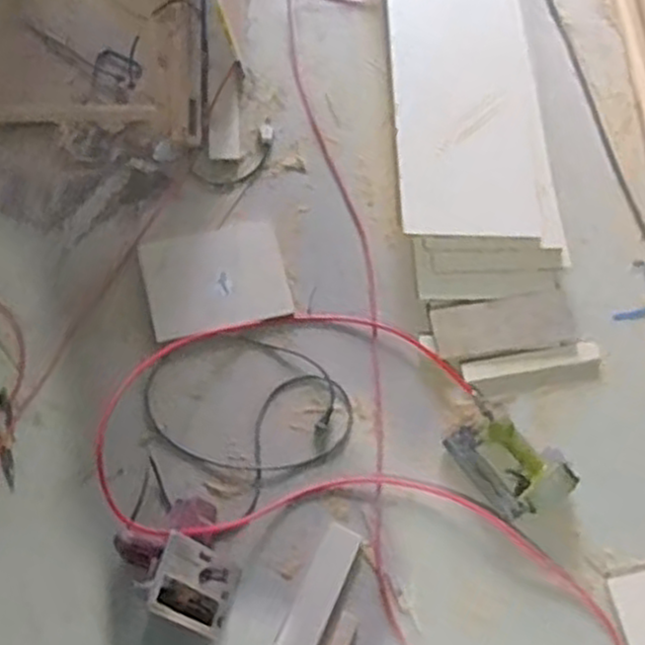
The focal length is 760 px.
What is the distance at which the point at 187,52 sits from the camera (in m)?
1.89

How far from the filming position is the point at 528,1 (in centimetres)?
219.3

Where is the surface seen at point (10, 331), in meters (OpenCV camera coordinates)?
(-0.672, 0.020, 1.590)

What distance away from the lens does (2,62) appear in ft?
6.16

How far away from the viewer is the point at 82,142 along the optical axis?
1.78 meters

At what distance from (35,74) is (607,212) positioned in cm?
143.9

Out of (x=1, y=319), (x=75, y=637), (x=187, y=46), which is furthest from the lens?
(x=187, y=46)

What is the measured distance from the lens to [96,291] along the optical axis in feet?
5.34

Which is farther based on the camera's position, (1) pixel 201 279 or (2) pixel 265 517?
(1) pixel 201 279

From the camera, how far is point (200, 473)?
1.50m

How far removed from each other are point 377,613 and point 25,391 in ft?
2.73

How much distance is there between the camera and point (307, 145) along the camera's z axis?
185.1 centimetres

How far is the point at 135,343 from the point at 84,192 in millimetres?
403

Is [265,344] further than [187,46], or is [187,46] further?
[187,46]

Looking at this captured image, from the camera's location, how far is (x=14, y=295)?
1641mm

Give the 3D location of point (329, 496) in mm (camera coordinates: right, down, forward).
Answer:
(12, 347, 1499)

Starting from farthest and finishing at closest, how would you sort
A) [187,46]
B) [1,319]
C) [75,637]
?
[187,46] > [1,319] > [75,637]

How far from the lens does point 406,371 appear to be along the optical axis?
1642 mm

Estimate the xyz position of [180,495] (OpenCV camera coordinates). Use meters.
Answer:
(-0.279, 0.339, 1.451)

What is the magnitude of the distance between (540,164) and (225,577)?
118.9 cm

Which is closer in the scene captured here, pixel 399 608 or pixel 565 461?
pixel 399 608

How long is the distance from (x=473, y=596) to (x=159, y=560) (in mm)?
611

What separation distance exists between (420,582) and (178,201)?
986 millimetres
